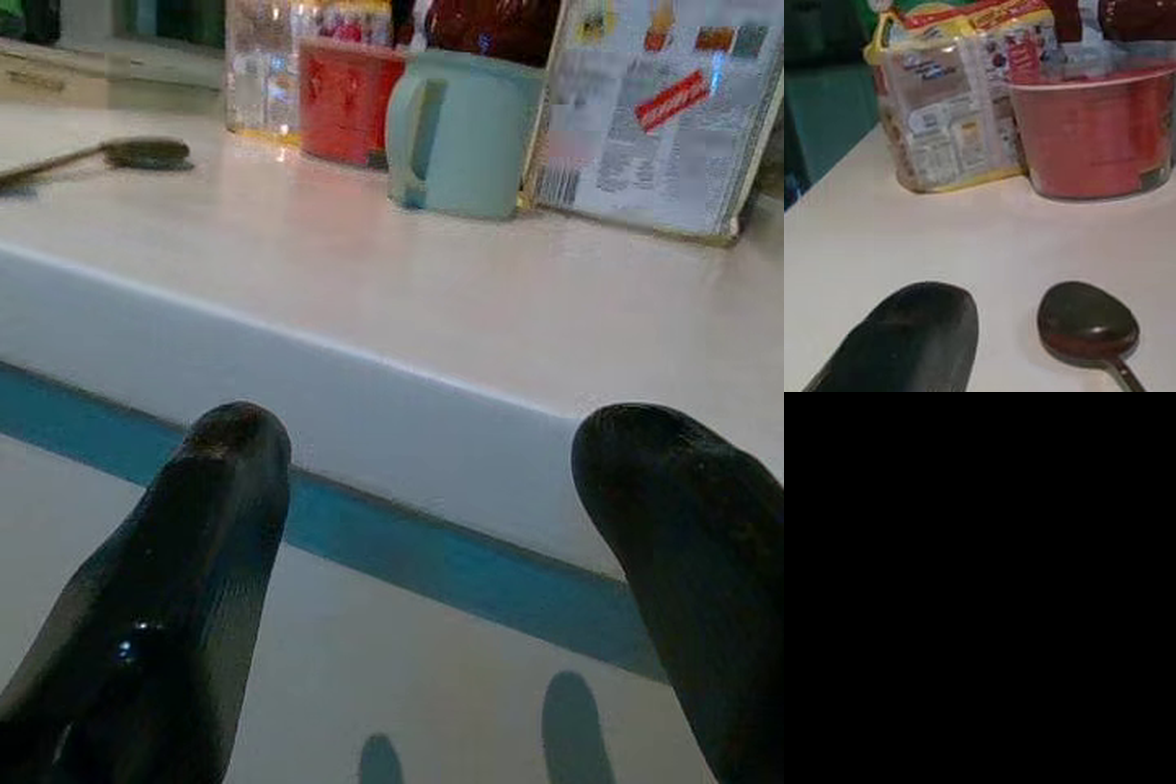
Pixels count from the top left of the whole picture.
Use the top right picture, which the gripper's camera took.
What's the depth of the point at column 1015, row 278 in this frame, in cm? About 35.9 cm
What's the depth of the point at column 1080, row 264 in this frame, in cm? About 36.0 cm
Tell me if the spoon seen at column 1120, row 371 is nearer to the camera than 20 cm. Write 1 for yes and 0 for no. 0
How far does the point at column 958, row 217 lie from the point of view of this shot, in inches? About 18.7 in
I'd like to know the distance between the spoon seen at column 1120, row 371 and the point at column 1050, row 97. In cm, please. About 23.3 cm
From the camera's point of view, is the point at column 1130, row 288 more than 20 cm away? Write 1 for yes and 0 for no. 1
